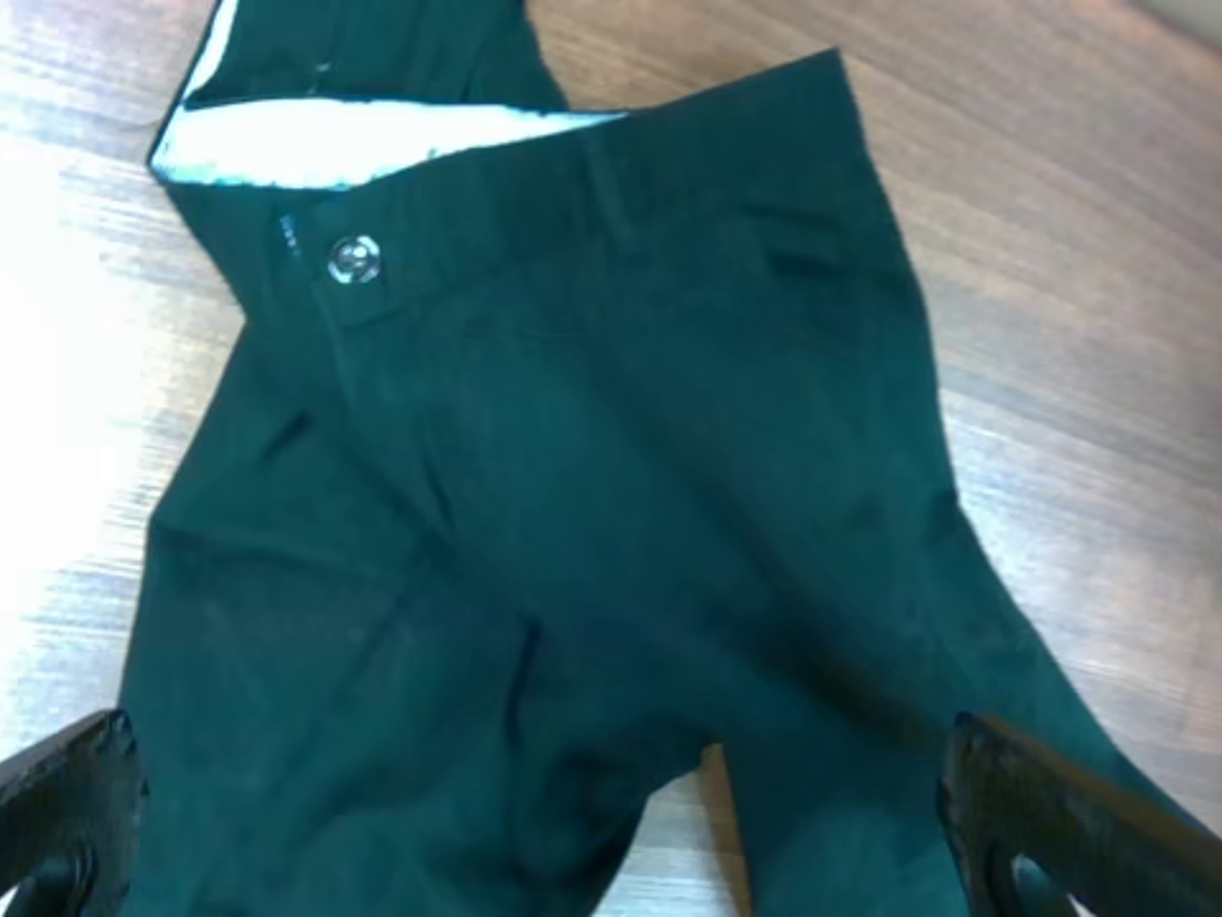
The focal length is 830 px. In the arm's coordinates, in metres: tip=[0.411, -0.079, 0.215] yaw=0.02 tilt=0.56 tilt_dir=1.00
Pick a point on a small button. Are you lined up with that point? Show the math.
Small button: at (352, 263)
Going straight down, the gripper lands at: (348, 553)
Gap right in the image ≈ -0.001 m
Gap up in the image ≈ 0.103 m
Image right, in the arm's axes = (cos(yaw), sin(yaw)) = (cos(0.02), sin(0.02)) = (1.000, 0.020)
Image up, in the arm's axes = (-sin(yaw), cos(yaw)) = (-0.020, 1.000)
Move = gap right · image right + gap up · image up = -0.001 · (1.000, 0.020) + 0.103 · (-0.020, 1.000) = (-0.003, 0.103) m
New position = tip + move = (0.411, -0.079) + (-0.003, 0.103) = (0.408, 0.024) m
Length of the move = √((-0.003)² + 0.103²) = 0.103 m
Lined up (within 0.02 m)? 0.103 ≥ 0.02, so no
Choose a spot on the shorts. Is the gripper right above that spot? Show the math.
Shorts: at (561, 546)
Going straight down, the gripper lands at: (348, 553)
Gap right in the image ≈ 0.080 m
Gap up in the image ≈ 0.002 m
Image right, in the arm's axes = (cos(yaw), sin(yaw)) = (cos(0.02), sin(0.02)) = (1.000, 0.020)
Image up, in the arm's axes = (-sin(yaw), cos(yaw)) = (-0.020, 1.000)
Move = gap right · image right + gap up · image up = 0.080 · (1.000, 0.020) + 0.002 · (-0.020, 1.000) = (0.080, 0.004) m
New position = tip + move = (0.411, -0.079) + (0.080, 0.004) = (0.491, -0.075) m
Length of the move = √(0.080² + 0.004²) = 0.080 m
Lined up (within 0.02 m)? 0.080 ≥ 0.02, so no
